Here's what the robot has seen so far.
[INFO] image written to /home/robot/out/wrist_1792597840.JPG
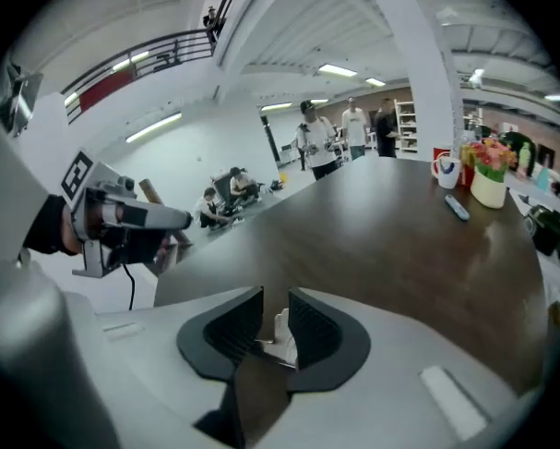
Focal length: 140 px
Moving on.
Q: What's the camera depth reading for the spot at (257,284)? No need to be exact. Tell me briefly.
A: About 0.3 meters from the camera.
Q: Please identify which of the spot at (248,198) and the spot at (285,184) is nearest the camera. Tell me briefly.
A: It's the spot at (248,198).
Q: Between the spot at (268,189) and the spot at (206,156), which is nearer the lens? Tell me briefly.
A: The spot at (206,156) is the nearer one.
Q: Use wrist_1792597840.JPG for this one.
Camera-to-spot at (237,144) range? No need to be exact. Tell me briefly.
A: Estimated at 3.0 meters.
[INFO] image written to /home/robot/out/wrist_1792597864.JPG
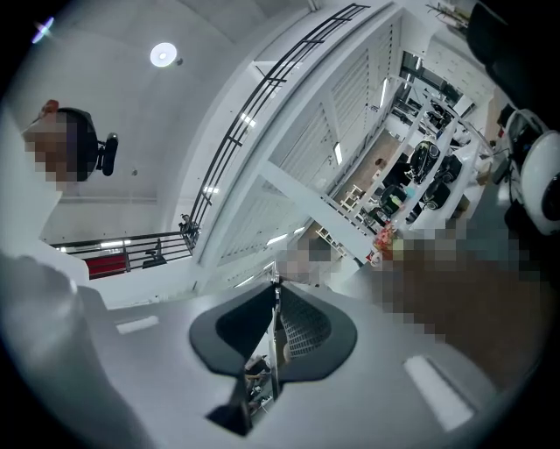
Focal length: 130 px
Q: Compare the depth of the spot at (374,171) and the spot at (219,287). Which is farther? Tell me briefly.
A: It's the spot at (374,171).
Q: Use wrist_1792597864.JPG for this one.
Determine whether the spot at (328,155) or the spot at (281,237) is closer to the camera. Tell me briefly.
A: Should be the spot at (328,155).
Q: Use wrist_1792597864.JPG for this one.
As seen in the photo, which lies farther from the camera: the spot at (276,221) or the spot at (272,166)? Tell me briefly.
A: The spot at (276,221), I'd say.
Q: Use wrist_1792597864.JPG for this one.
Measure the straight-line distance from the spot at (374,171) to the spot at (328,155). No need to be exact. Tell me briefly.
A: About 2.9 meters apart.
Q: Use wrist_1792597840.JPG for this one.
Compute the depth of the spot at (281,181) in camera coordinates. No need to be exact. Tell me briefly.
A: Its depth is about 4.0 meters.
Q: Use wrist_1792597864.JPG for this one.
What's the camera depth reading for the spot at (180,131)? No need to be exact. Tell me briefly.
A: Approximately 2.5 meters.
